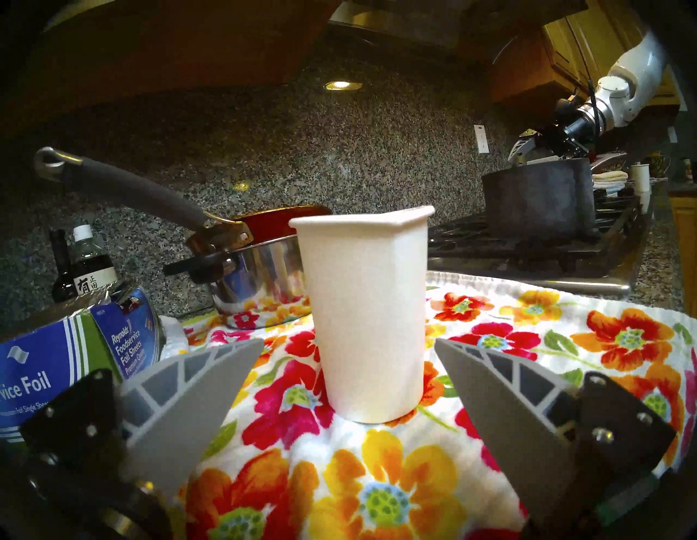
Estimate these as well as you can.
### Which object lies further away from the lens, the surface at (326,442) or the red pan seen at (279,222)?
red pan seen at (279,222)

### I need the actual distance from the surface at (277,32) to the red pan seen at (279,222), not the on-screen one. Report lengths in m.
0.38

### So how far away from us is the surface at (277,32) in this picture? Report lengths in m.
0.39

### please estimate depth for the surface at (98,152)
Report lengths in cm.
40

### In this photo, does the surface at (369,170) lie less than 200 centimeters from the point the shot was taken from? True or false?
true

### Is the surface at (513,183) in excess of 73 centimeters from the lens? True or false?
false

